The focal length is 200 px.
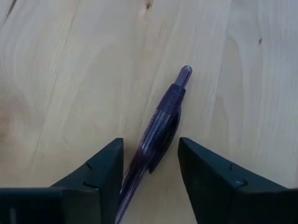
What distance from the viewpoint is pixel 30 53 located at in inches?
4.84

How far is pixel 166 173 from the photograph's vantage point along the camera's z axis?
0.374ft

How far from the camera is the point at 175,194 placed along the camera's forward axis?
0.370 ft

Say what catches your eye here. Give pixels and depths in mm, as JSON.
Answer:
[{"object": "thin dark purple pen", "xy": [157, 134], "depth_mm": 109}]

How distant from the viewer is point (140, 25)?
0.415ft

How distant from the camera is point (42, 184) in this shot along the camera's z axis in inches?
4.40

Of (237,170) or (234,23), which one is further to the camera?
(234,23)

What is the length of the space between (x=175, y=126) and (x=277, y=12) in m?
0.094

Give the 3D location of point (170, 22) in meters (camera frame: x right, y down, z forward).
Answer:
(0.013, -0.056, 0.127)

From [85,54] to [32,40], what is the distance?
3.8 cm

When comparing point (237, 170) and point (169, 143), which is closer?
point (237, 170)

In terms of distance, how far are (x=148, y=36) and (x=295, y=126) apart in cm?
9.9

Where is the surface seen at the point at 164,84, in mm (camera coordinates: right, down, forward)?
(9, -16, 121)

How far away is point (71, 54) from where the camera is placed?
123mm

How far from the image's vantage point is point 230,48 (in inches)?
4.94

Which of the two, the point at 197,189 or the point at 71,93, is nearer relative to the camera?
the point at 197,189

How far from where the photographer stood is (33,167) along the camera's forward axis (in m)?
0.113

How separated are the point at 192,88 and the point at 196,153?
4.9cm
